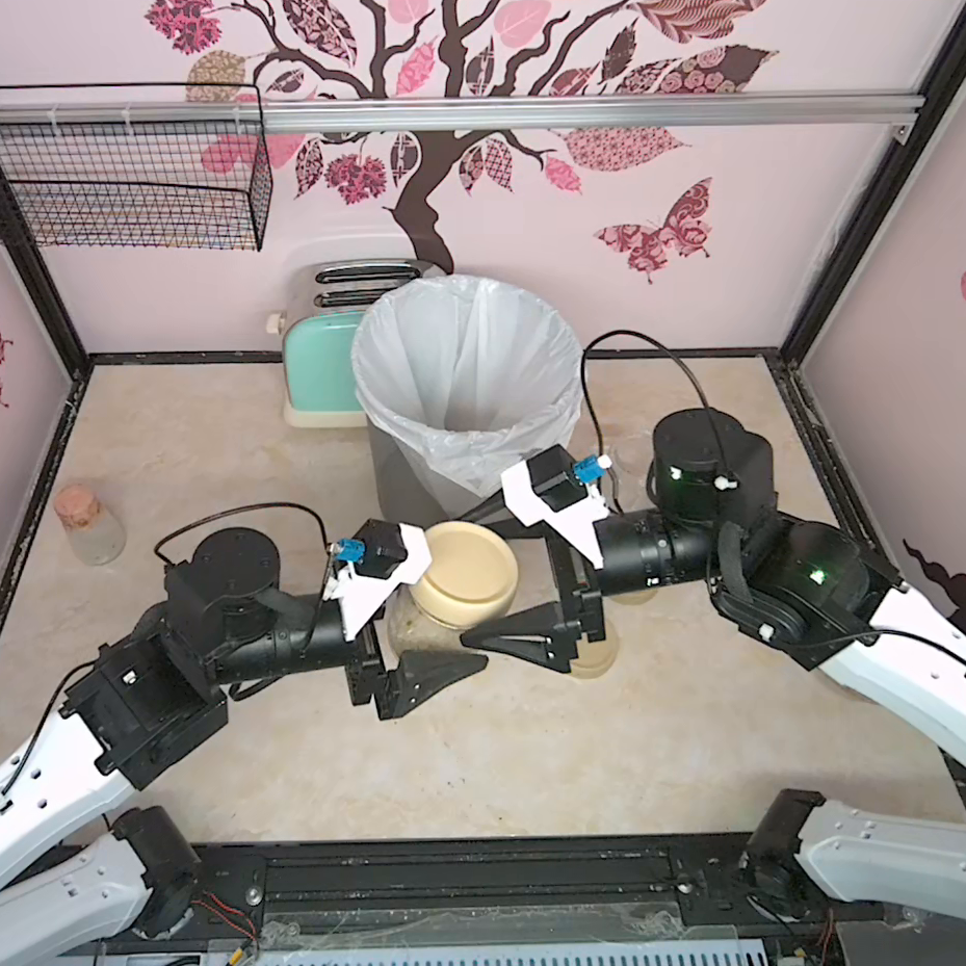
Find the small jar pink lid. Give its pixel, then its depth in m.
(93, 528), 0.938 m
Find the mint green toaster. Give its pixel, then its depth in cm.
(319, 337), 102.5 cm
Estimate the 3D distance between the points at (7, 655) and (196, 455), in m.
0.352
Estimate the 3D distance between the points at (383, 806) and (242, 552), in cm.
45.8
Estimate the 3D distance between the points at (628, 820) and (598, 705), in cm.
12.4
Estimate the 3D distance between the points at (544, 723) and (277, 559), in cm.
51.1
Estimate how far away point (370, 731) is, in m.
0.865
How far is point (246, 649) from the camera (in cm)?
53.2
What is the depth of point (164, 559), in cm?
47.2
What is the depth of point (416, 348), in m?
0.973
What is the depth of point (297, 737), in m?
0.860
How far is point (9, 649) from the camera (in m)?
0.919
